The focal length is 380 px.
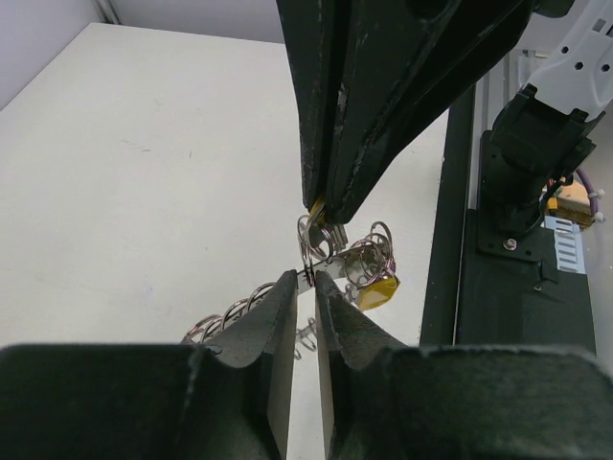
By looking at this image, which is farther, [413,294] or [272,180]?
[272,180]

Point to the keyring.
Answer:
[369, 251]

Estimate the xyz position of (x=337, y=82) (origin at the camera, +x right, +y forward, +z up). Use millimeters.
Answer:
(7, 91, 37)

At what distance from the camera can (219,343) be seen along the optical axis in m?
0.079

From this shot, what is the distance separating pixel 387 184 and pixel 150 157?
1.107 feet

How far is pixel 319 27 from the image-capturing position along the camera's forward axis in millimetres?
81

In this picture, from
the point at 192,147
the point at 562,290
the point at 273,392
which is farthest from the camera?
the point at 192,147

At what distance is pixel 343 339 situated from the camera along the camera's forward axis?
82 millimetres

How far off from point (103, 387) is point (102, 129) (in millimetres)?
649

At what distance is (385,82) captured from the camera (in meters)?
0.081

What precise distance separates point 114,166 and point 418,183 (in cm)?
42.4

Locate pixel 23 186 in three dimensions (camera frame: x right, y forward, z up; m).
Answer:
(-0.401, 0.522, 0.070)

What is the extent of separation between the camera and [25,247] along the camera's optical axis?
0.467 m

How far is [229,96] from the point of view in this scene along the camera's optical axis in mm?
604

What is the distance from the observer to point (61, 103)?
0.616 meters

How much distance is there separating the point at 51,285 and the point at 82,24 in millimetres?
579

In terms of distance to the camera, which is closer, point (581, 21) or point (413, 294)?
point (581, 21)

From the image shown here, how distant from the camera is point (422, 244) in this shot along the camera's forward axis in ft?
1.461
